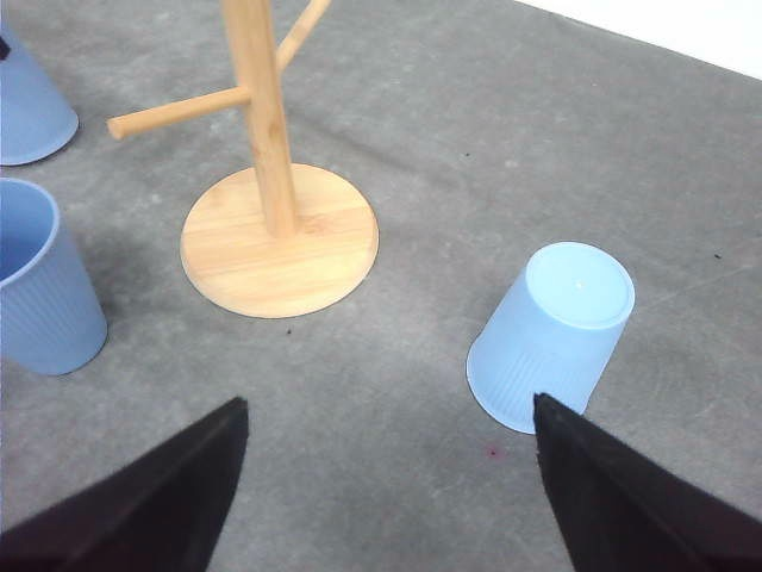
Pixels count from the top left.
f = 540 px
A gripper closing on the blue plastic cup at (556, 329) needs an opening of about 2.6 in.
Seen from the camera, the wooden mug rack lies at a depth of 16.1 in.
